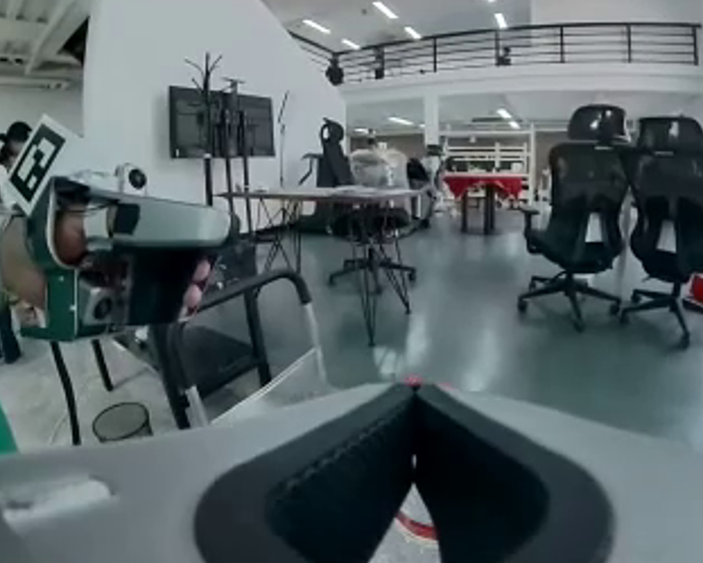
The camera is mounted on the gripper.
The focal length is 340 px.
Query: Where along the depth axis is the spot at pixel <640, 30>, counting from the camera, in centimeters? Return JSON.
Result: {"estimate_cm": 353.5}
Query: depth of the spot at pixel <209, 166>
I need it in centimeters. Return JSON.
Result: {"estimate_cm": 240.3}
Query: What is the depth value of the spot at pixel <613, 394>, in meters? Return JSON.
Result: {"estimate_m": 1.115}
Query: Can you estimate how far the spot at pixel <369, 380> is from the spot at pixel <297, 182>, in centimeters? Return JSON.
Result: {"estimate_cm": 344.8}
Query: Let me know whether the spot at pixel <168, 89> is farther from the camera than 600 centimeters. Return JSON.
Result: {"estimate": false}
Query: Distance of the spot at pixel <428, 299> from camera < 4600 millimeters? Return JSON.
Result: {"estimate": true}
